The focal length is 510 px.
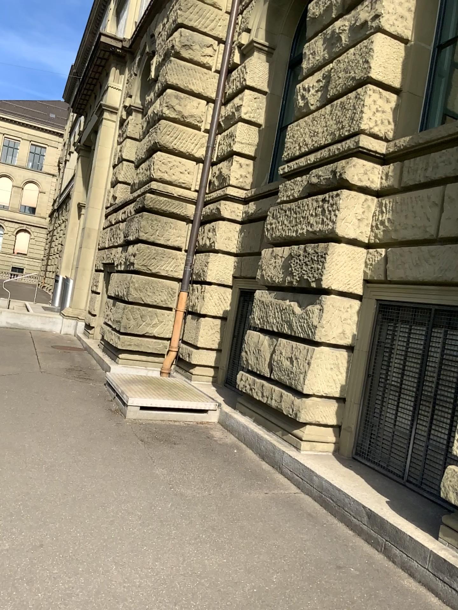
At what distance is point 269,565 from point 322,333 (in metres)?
2.34

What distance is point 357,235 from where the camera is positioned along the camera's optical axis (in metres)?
4.92

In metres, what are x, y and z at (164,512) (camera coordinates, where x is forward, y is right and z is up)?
(3.49, -0.44, -1.47)

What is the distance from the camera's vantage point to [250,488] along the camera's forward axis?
4.11 metres

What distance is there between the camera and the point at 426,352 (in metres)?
4.31

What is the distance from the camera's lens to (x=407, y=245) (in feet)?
14.5

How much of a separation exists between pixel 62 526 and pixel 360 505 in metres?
2.09

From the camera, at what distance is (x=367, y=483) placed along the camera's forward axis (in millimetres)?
4266

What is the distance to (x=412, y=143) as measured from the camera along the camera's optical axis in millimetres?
4504

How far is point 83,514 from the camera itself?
329 cm

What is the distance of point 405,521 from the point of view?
3574 millimetres

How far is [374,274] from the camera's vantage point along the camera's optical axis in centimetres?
475

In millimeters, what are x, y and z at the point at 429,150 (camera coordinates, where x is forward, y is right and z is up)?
(4398, 1742, 1285)

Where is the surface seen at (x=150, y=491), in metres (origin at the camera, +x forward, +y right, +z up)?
(3.77, -0.58, -1.43)

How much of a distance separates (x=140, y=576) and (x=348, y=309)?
306cm

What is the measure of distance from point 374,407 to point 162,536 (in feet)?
8.29

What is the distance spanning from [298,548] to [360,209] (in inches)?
122
